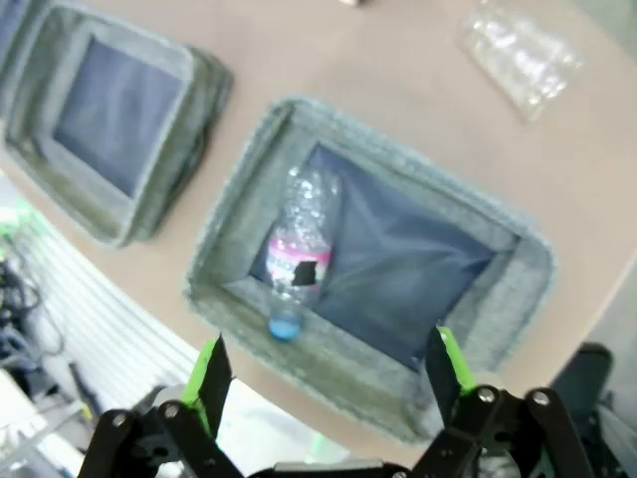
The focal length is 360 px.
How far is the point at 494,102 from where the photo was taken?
314 millimetres

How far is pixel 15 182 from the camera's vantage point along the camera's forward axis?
0.46 meters

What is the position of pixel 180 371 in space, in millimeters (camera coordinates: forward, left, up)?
(625, 252, -231)

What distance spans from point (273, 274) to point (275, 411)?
1.171ft

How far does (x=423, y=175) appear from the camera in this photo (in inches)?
11.16

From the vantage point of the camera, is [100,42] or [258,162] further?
[100,42]

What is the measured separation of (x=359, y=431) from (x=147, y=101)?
0.47 meters

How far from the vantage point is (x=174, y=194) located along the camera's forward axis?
38.8 centimetres

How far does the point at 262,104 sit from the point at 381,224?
17.6cm

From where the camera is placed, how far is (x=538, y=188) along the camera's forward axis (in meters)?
0.32

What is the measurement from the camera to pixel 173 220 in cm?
40.4

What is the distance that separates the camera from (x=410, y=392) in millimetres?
363

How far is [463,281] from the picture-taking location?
13.55 inches

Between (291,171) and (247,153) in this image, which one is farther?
(291,171)

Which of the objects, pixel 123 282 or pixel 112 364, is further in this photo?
pixel 112 364

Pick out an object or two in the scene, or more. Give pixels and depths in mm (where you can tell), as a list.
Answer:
- purple-labelled bottle [300,250]: 325 mm
- clear bottle [523,50]

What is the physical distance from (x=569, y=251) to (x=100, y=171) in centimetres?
56.6

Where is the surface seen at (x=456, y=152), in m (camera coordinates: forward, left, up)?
(0.332, -0.138, 0.093)
